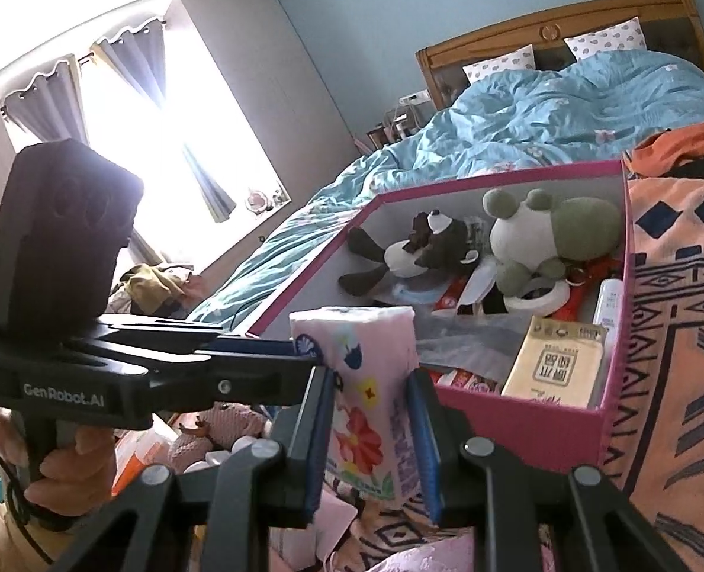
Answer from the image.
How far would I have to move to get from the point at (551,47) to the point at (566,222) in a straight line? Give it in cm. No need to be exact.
~186 cm
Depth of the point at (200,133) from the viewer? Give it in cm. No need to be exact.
~230 cm
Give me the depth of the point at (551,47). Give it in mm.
~1383 mm
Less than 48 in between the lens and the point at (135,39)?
No
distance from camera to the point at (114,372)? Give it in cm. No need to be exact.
~9 cm
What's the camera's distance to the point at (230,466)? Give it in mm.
~71 mm
